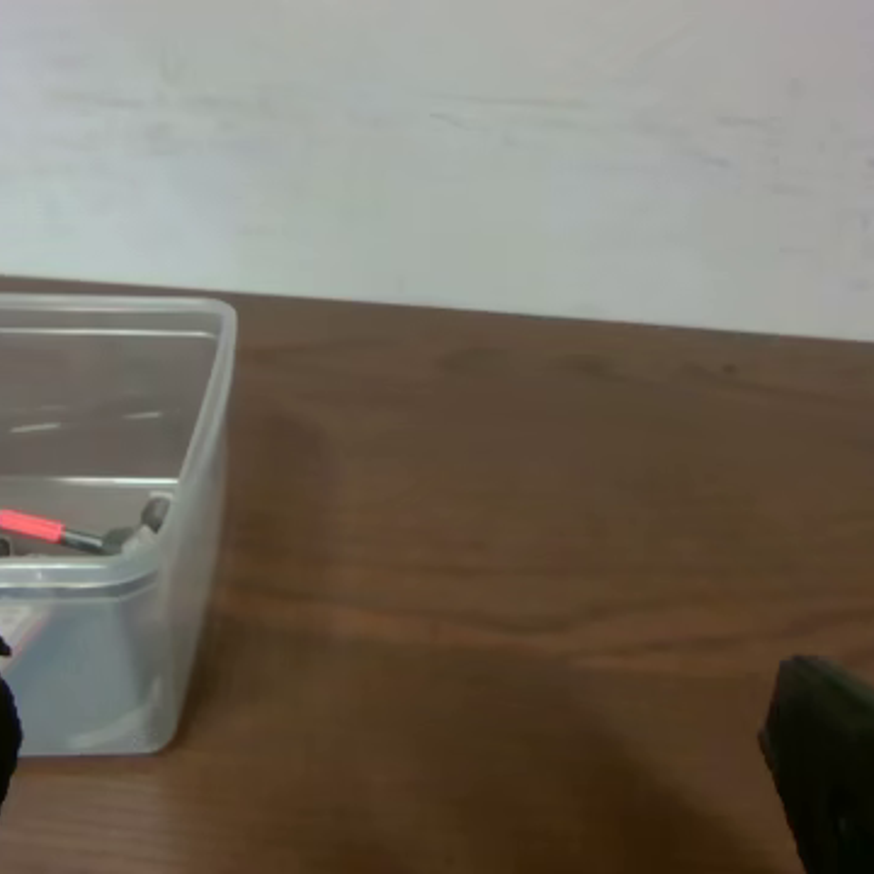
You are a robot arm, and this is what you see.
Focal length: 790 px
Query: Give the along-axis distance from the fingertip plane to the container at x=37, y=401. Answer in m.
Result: Approximately 0.272 meters
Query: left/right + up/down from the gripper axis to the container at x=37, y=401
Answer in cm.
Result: Left 16.6 centimeters and down 7.0 centimeters
